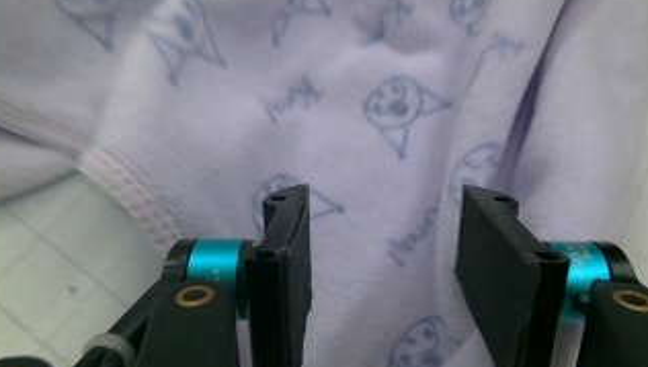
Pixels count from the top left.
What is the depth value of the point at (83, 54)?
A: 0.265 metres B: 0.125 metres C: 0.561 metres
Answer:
B: 0.125 metres
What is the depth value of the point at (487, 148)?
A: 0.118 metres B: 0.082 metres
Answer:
A: 0.118 metres
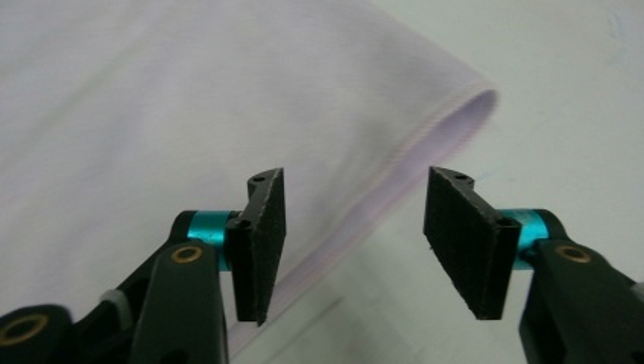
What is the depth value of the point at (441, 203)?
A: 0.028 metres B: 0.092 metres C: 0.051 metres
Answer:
B: 0.092 metres
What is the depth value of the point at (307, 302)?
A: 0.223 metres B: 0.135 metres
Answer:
B: 0.135 metres
